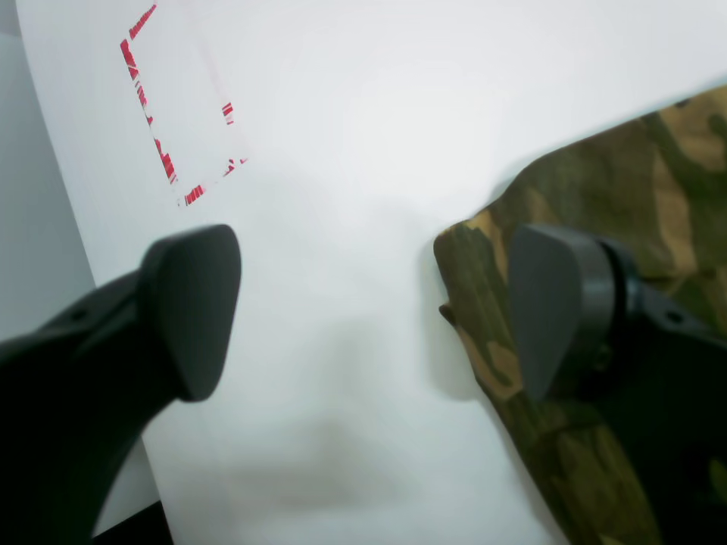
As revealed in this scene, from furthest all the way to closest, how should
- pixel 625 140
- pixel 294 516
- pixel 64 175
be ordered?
pixel 64 175, pixel 294 516, pixel 625 140

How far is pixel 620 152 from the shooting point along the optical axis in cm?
15.5

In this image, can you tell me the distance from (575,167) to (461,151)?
54 millimetres

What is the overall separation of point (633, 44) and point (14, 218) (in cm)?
67.1

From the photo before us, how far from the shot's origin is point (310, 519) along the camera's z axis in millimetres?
281

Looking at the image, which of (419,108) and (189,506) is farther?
(189,506)

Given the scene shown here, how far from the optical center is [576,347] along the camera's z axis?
0.071 m

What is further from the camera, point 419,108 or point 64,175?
point 64,175

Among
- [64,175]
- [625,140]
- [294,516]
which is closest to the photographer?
[625,140]

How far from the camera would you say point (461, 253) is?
193 mm

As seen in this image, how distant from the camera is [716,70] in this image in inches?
5.60

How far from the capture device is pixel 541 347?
8.3 centimetres

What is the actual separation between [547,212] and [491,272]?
0.036 meters

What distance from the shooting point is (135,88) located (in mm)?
352

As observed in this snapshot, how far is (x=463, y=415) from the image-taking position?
0.690 ft

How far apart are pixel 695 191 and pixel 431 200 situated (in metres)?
0.110

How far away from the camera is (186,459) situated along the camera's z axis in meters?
0.359

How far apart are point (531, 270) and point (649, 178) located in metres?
0.099

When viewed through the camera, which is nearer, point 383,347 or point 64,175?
point 383,347

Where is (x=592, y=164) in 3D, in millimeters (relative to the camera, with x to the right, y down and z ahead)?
(93, -44, 162)

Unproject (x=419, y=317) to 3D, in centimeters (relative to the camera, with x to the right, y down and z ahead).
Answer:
(3.1, 2.4, 22.0)

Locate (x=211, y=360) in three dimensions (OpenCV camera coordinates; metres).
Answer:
(-0.033, 0.020, 0.093)

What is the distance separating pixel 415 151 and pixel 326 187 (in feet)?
0.201
